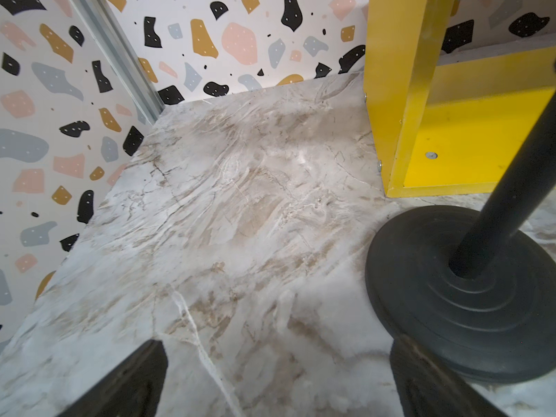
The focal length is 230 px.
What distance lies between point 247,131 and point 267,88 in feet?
0.38

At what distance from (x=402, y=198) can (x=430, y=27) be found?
0.397 feet

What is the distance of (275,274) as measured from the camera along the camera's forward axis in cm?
18.8

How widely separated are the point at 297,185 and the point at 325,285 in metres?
0.11

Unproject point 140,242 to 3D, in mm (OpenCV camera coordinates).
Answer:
(-144, 33, 244)

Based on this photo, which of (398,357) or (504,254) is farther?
(504,254)

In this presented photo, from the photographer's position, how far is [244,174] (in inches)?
10.91

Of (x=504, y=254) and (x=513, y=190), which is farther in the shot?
(x=504, y=254)

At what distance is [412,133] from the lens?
16.2cm

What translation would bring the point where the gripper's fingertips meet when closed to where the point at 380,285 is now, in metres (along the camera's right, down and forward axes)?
(0.065, -0.008, 0.054)

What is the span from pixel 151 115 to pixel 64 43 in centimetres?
14.5

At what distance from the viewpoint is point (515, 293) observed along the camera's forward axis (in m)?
0.13

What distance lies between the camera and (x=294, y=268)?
0.618ft

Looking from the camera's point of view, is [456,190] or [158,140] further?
[158,140]

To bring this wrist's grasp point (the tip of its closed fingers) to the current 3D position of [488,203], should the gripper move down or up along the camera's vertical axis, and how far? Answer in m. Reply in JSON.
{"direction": "up", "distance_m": 0.056}

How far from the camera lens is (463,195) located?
0.642ft

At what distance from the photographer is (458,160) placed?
0.21 m

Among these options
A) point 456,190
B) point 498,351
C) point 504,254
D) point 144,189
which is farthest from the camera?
point 144,189

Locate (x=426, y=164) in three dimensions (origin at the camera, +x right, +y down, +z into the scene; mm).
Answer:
(134, -37, 213)

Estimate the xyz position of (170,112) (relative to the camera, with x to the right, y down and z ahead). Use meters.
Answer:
(-0.193, -0.161, 0.427)

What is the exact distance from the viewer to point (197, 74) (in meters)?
0.44

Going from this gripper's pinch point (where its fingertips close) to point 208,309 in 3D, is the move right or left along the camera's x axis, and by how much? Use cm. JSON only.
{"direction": "left", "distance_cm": 5.5}

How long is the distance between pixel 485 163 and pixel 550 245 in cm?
7.3

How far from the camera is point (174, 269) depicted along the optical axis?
0.698 feet

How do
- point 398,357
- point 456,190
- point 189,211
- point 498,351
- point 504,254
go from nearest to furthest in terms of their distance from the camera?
point 398,357 → point 498,351 → point 504,254 → point 456,190 → point 189,211

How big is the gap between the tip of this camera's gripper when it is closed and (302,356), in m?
0.07

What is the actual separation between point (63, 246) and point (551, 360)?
465mm
